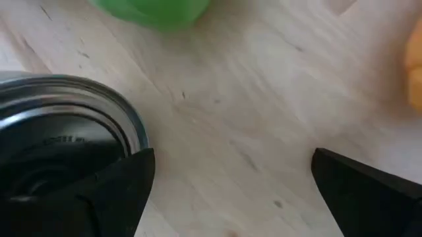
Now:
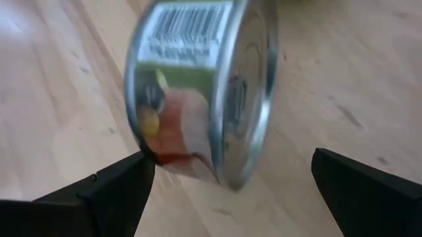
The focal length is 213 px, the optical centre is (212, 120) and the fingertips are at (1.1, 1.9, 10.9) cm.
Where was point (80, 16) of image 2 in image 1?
out of view
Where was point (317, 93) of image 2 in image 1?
[220, 137]
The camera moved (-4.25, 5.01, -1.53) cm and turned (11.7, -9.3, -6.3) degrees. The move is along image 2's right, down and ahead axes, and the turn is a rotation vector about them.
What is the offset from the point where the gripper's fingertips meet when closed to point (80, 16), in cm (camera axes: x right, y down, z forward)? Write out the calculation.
Match in image 1: out of view, so can't triangulate
Depth by eye ≈ 22.5 cm
Right of the camera ≈ -14.2 cm
Down from the camera ≈ -11.2 cm
From the fingertips = (right, down, depth) - fingertips = (-14.2, -11.2, 22.5) - (1.1, 1.9, 10.9) = (-15.3, -13.1, 11.6) cm
Is that point where the fingertips would close? no
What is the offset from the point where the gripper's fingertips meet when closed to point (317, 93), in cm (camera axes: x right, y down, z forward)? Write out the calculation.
Match in image 1: (220, 137)
Lens distortion: small
With the camera's turn undone = (220, 137) rotated by (-11.7, 9.3, 6.3) degrees = (252, 186)
Parallax in y = 186 - 93 = 93 px
Pixels from centre = 186 - 120 = 66 px
Depth = (focal length · move down - pixels from centre · move ahead) / parallax = (213 · 5.01 - 66 · (-1.53)) / 93 = (1067.13 - (-100.98)) / 93 = 1168.11 / 93 = 12.6 cm
Right of the camera = (x - centre x) · depth / focal length = (317 - 212) · 12.6 / 213 = 6.2 cm
Down from the camera = (y - centre y) · depth / focal length = (93 - 120) · 12.6 / 213 = -1.6 cm
From the fingertips = (right, down, depth) - fingertips = (6.2, -1.6, 12.6) - (1.1, 1.9, 10.9) = (5.1, -3.5, 1.7) cm
Is that point where the fingertips would close? no
